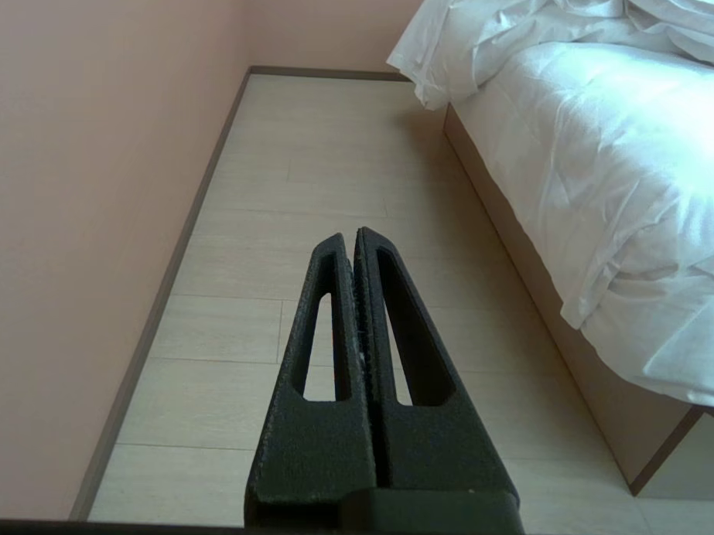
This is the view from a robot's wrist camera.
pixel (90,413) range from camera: 73.0 cm.
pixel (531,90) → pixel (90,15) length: 70.9 cm.
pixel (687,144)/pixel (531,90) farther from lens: Pixel (531,90).
